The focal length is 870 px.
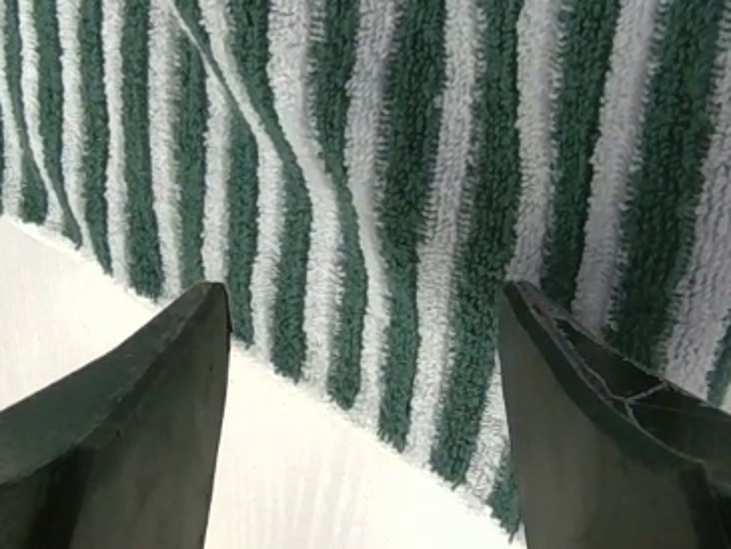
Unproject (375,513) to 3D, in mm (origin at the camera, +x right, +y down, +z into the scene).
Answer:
(3, 67, 250)

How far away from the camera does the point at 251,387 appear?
0.851 ft

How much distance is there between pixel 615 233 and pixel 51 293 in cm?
22.8

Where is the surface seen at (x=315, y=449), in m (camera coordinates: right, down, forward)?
(-0.014, 0.050, 0.253)

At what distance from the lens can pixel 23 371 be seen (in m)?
0.36

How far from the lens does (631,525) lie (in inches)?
3.06

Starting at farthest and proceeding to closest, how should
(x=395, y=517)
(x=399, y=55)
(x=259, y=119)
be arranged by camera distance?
1. (x=395, y=517)
2. (x=259, y=119)
3. (x=399, y=55)

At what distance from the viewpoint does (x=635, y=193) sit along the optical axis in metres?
0.14

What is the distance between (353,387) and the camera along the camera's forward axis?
0.20 m

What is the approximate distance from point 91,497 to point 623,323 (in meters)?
0.10

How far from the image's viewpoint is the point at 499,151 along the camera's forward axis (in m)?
0.15

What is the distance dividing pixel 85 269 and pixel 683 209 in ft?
0.69

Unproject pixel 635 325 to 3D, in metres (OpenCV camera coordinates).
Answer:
(0.047, 0.009, 0.150)

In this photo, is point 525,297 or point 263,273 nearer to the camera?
point 525,297

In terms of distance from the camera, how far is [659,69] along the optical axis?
0.411 ft

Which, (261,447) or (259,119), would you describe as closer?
(259,119)

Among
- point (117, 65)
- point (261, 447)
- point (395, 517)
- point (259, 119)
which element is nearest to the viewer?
point (259, 119)

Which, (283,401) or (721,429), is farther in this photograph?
(283,401)

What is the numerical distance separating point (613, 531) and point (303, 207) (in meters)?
0.12

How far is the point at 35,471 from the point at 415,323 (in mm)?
115

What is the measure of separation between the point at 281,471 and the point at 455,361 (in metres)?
0.11

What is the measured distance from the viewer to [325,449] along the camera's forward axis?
0.25 metres

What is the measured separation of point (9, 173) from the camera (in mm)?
255
